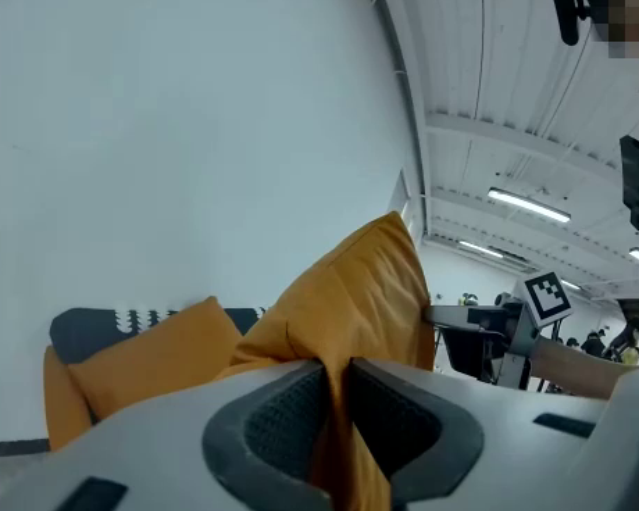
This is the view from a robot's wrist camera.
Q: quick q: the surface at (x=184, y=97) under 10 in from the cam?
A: no
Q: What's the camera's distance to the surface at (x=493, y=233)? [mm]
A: It's roughly 4003 mm from the lens.
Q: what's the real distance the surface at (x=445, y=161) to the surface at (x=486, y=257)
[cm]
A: I get 337.3 cm.
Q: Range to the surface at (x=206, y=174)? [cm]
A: Close to 62.8 cm.
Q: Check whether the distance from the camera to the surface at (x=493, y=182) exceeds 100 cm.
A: yes
